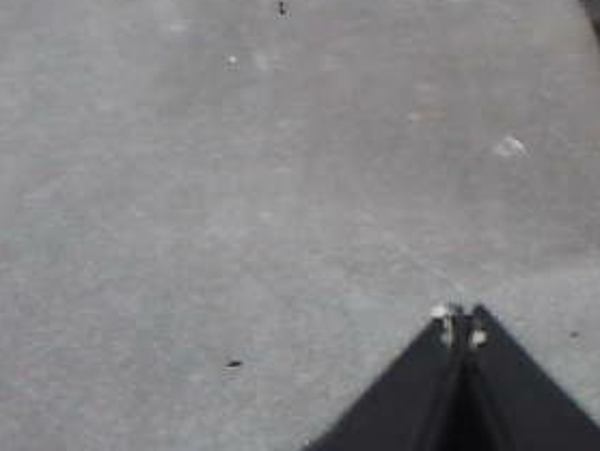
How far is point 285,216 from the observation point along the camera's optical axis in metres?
0.351

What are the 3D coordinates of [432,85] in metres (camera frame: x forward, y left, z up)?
(0.415, -0.056, 0.060)

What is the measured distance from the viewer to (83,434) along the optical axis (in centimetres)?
28.3

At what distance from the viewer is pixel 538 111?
1.279 feet

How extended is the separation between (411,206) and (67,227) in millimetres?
119

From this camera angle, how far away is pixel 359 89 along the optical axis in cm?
41.8

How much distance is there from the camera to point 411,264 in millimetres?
322

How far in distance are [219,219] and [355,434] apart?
261 millimetres

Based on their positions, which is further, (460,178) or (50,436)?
(460,178)

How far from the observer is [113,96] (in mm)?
436

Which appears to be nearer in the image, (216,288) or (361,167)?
(216,288)

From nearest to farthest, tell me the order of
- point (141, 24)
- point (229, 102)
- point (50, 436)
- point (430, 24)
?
1. point (50, 436)
2. point (229, 102)
3. point (430, 24)
4. point (141, 24)

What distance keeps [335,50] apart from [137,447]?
0.230 metres

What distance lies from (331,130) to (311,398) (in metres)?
0.142

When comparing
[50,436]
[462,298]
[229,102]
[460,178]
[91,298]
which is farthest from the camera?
[229,102]

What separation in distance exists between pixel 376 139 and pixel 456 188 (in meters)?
0.047

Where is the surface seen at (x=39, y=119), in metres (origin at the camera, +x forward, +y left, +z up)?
(0.424, 0.105, 0.044)

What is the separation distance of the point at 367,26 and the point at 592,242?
19.0 centimetres

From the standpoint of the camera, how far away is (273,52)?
1.490 ft

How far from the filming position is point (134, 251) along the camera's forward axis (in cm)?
34.5

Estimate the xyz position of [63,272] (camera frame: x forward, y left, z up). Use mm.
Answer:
(339, 75, -15)

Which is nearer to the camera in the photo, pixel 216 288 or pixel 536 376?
pixel 536 376

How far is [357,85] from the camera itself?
1.384 ft
